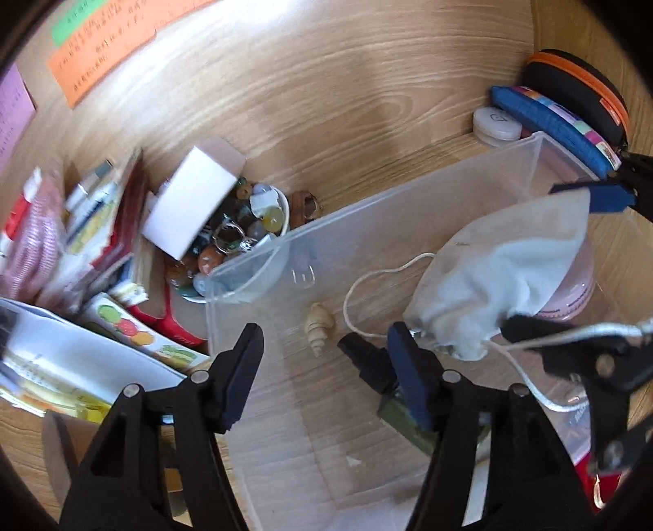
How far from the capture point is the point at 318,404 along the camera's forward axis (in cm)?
14.7

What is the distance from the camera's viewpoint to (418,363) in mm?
77

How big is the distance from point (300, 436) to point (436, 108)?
326 millimetres

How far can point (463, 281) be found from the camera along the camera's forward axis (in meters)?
0.084

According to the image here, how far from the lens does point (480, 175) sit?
0.436 ft

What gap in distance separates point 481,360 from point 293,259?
0.442 ft

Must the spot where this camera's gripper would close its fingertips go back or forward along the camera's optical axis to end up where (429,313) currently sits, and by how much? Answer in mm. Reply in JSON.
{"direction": "back", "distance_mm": 35}

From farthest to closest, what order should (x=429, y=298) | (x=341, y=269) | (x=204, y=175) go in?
(x=341, y=269) → (x=204, y=175) → (x=429, y=298)

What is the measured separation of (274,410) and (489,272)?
15.5 cm

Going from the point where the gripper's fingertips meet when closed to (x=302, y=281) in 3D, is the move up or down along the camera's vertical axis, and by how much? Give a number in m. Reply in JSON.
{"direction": "up", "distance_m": 0.023}

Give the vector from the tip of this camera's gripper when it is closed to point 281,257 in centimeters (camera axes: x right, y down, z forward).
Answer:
(-2.5, -3.9, 0.8)

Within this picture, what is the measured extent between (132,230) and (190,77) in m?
0.119

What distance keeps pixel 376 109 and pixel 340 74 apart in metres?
0.051

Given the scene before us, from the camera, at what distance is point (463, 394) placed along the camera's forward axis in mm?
60

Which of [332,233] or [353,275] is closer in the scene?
[332,233]

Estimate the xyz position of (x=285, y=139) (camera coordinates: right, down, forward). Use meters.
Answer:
(-0.036, -0.109, 0.196)

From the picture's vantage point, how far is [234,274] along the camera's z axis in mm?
137

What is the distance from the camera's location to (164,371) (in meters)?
0.154

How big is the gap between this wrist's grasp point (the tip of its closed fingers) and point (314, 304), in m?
0.049

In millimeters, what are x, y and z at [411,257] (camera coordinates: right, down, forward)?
(63, -5, 178)

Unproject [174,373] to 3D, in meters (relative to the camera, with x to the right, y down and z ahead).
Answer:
(-0.123, 0.087, 0.162)

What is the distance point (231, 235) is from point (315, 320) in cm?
8.1

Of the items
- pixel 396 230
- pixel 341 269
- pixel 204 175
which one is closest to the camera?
pixel 204 175

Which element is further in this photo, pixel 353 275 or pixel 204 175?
pixel 353 275

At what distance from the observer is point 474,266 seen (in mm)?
80

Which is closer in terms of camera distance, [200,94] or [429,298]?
[429,298]

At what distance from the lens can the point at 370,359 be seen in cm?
12.9
